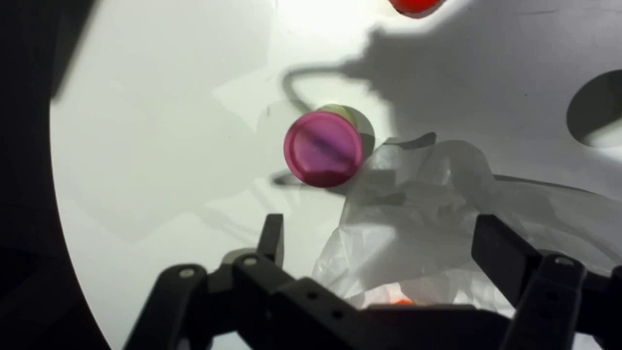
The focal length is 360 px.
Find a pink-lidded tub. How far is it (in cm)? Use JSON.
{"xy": [322, 148], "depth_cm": 22.8}
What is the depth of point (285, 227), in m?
0.323
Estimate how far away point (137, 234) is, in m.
0.360
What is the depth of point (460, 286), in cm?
30.0
